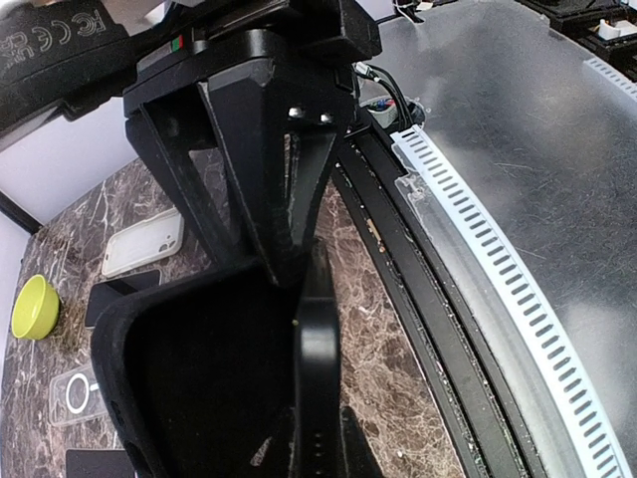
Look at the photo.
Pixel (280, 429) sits 7.6 centimeters from the camera.
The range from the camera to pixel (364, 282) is 31.8 centimeters.
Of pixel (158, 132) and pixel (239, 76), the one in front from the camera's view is pixel (239, 76).
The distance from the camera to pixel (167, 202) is 48.5 centimeters.
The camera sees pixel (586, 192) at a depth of 27.6 centimeters.
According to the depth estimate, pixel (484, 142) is 35.3 centimeters from the camera.
